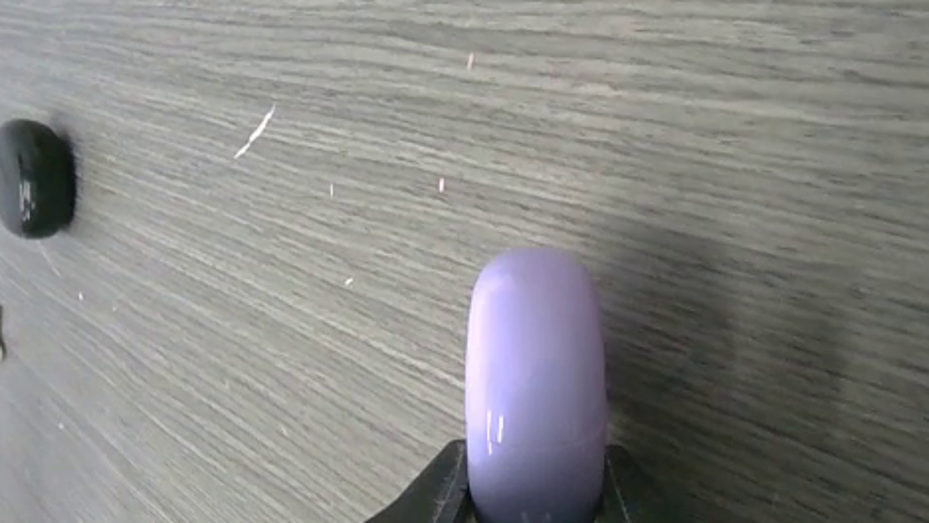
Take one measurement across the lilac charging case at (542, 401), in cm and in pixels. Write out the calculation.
Real span ≈ 2.0 cm
Edges: (466, 401), (607, 401)
Span in pixels = 607 - 466 = 141 px
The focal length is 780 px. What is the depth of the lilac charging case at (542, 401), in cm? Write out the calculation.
Distance from the camera = focal length · real span / span in pixels = 780 · 2.0 / 141 = 11.1 cm
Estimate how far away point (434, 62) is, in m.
0.172
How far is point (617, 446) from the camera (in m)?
0.144
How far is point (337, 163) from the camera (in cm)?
19.9
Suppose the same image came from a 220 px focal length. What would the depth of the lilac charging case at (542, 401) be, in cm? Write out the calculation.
Distance from the camera = focal length · real span / span in pixels = 220 · 2.0 / 141 = 3.1 cm
